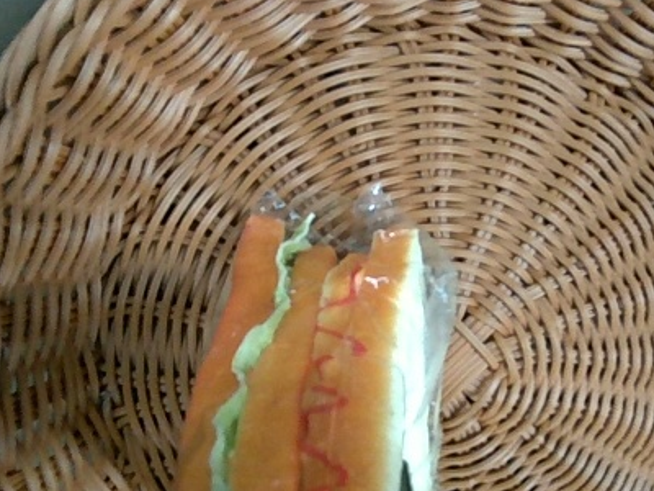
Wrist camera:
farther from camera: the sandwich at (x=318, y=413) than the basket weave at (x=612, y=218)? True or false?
false
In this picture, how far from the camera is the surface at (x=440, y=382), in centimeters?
roughly 20.1 cm
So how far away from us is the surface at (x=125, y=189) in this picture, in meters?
roughly 0.196 m
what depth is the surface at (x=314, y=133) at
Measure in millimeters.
roughly 205 mm
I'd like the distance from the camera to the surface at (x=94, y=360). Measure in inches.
roughly 8.1 in
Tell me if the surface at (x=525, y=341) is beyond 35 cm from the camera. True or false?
false
